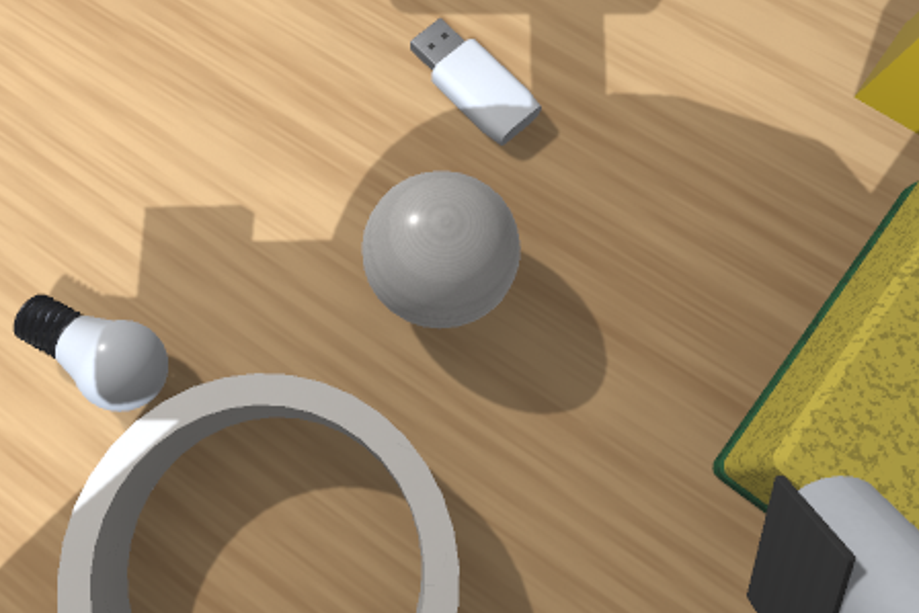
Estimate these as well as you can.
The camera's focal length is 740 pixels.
How far does the sponge @ (911,372) sit from the gripper fingertips? Round it.
Approximately 5 in.
Looking at the image, is the ball situated on the gripper's left or right?
Right.
The plug closer than 4 in to the fingertips? Return a boolean.
False
Gripper pointing at the bulb with under 2 in of offset from its axis? Return a boolean.
False
How much more must the gripper move forward for its fingers to be level with the ball? Round it.
Approximately 3 in.
